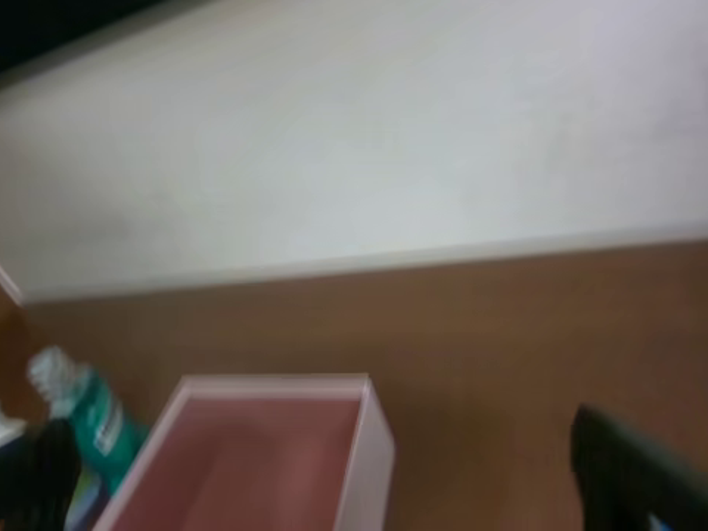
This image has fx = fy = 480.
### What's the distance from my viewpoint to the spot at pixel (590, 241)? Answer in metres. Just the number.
0.599

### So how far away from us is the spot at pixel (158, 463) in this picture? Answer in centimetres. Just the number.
40.3

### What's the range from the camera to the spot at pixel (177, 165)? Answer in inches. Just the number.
26.6

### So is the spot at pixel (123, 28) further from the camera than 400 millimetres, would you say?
yep

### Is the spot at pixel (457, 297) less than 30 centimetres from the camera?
nope

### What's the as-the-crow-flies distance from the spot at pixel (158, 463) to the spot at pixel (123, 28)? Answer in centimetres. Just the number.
51.2

